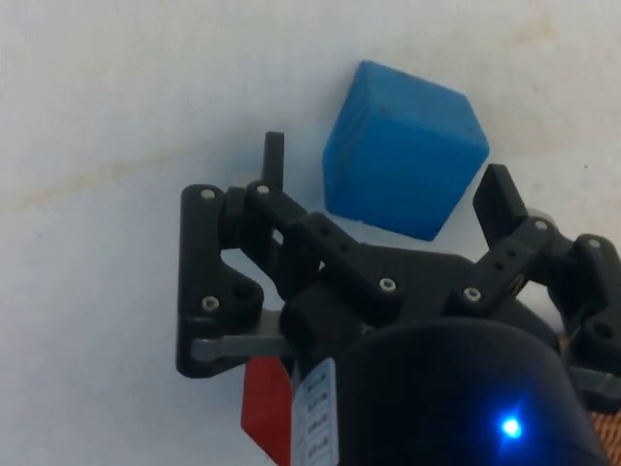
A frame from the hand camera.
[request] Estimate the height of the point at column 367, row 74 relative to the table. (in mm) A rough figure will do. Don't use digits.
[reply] eighteen millimetres
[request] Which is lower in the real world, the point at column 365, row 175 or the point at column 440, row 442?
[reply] the point at column 365, row 175
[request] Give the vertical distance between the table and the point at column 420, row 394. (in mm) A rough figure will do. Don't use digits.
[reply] one hundred eighty millimetres
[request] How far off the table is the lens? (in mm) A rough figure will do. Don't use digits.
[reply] two hundred forty-eight millimetres
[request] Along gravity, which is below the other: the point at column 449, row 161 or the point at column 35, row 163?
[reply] the point at column 35, row 163
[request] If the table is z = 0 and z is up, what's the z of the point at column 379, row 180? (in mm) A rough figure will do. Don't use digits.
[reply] fifty-two millimetres
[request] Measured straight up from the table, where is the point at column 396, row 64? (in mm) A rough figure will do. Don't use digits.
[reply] zero millimetres
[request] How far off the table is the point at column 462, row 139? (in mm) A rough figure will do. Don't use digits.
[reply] fifty millimetres
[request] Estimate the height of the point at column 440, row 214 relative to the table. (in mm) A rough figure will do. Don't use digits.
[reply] fifty-two millimetres
